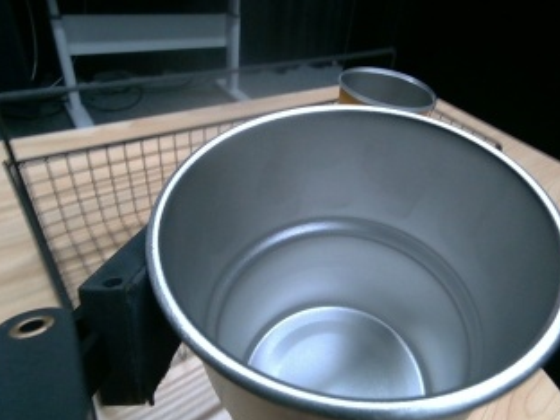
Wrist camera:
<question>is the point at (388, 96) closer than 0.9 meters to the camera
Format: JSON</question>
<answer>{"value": true}</answer>
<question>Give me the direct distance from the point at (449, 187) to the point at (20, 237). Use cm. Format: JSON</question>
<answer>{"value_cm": 32.5}</answer>
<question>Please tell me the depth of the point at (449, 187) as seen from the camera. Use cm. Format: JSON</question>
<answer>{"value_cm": 9.3}</answer>
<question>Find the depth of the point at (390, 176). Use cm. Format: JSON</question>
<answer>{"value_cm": 10.0}</answer>
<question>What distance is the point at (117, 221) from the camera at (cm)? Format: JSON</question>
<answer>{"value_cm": 33.3}</answer>
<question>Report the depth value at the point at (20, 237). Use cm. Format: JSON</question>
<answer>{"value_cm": 31.0}</answer>
